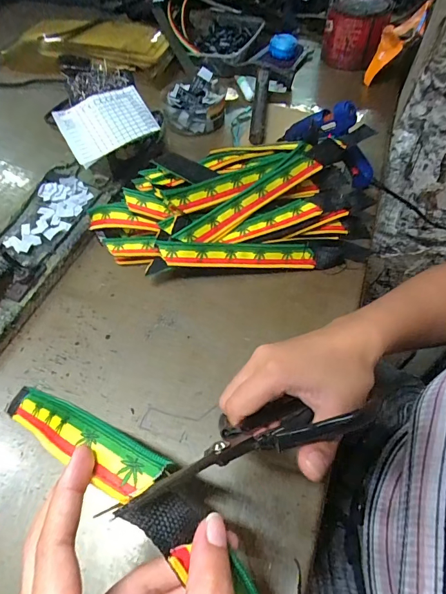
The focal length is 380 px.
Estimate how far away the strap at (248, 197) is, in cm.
41.3
